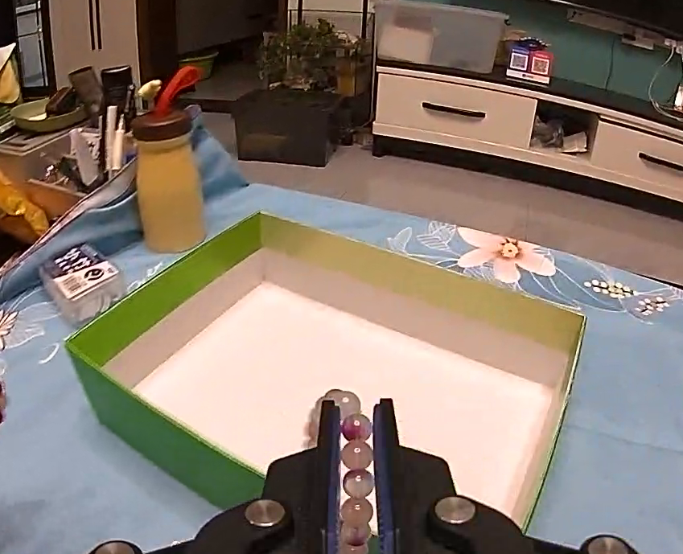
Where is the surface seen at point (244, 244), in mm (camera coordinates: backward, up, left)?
(-407, 28, 80)

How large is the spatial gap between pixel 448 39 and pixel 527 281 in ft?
4.734

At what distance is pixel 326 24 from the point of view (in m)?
1.822

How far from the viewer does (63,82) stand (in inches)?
103.48

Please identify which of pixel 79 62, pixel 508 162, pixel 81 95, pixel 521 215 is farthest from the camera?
pixel 79 62

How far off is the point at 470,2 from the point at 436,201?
35.17 inches

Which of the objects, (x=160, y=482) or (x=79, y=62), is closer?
(x=160, y=482)

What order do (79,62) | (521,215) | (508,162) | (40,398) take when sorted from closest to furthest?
(40,398), (521,215), (508,162), (79,62)

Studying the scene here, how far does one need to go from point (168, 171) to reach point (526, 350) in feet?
1.179

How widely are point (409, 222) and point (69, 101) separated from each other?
0.464 m

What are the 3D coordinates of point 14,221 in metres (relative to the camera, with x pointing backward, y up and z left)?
(-0.452, 0.062, 0.357)

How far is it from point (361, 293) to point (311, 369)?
0.075 meters

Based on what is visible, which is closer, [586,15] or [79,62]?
[586,15]

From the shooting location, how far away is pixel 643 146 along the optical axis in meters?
1.516

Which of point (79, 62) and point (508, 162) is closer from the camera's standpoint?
point (508, 162)

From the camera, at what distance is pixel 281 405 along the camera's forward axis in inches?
13.00

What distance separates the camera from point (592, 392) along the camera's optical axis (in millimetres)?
342

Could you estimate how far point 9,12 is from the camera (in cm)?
281.5

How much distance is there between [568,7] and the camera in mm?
1620

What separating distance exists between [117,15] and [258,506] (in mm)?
2931

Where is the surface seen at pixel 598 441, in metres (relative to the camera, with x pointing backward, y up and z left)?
(-0.303, -0.116, -0.181)

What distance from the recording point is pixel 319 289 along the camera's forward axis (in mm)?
417

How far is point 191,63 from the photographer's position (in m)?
2.923
